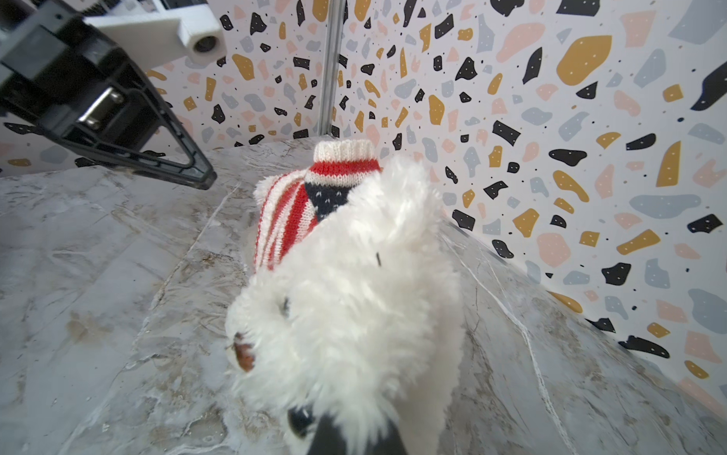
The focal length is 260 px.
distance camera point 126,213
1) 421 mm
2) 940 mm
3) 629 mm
1) 421 mm
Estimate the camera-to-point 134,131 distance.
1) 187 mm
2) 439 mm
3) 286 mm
1) 187 mm
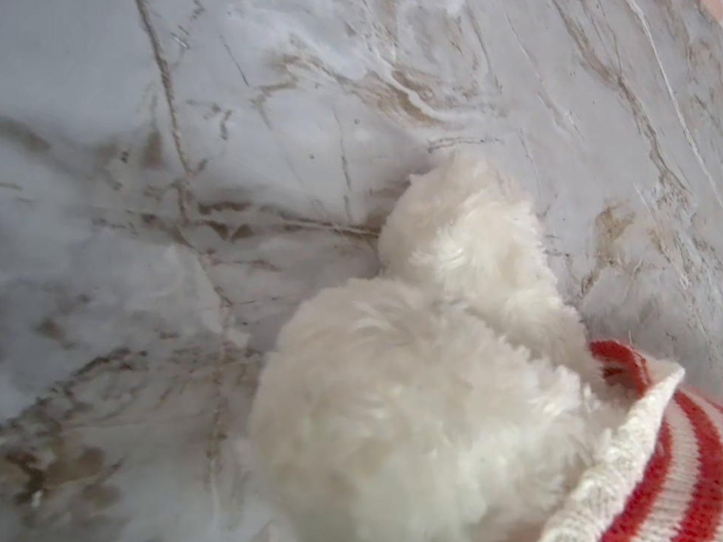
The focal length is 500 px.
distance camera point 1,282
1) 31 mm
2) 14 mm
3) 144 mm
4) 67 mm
3) 144 mm
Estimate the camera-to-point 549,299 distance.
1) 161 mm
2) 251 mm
1) 161 mm
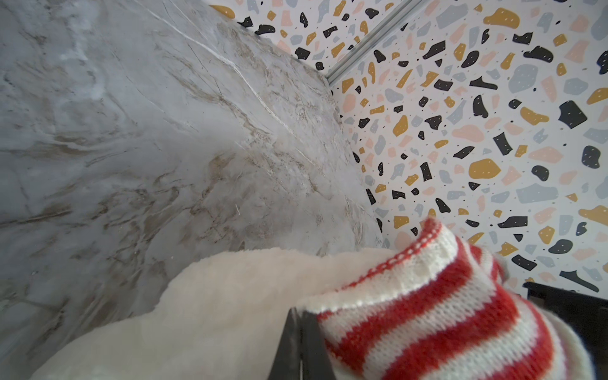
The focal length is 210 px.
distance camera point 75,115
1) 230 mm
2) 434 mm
1) 230 mm
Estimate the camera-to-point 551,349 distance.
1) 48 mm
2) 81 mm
2) 81 mm
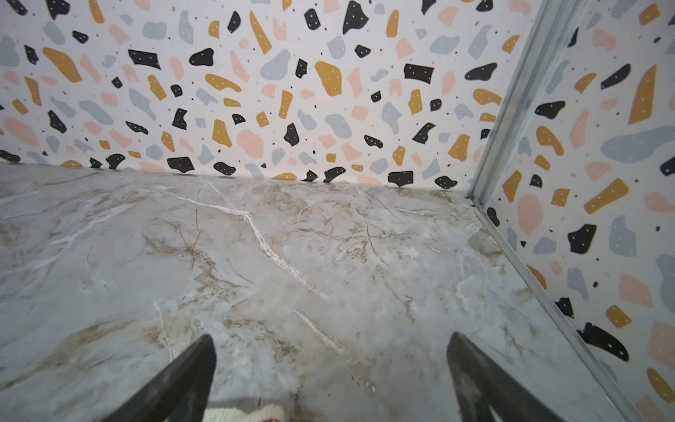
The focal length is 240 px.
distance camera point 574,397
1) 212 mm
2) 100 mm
1) 212 mm
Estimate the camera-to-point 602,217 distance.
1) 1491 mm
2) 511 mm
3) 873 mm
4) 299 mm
4) 299 mm
